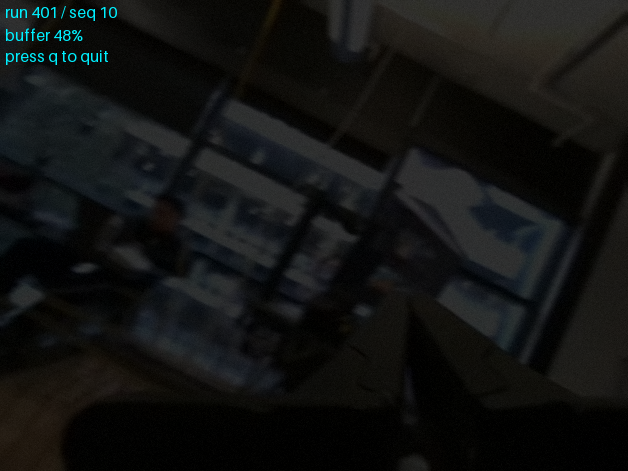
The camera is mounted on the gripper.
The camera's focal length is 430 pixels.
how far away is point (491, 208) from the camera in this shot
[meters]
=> Close to 2.92 m.
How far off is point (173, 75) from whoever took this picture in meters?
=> Roughly 2.98 m.
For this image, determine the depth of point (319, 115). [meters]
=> It's roughly 2.90 m from the lens.
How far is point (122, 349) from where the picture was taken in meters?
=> Roughly 0.77 m.
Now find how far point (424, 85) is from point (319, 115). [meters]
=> It comes to 0.75 m.
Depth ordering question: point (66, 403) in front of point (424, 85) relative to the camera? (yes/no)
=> yes
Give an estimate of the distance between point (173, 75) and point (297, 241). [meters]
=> About 2.32 m apart.
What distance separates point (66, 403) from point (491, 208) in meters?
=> Best guess: 2.87 m.
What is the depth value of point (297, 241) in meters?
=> The depth is 1.15 m.
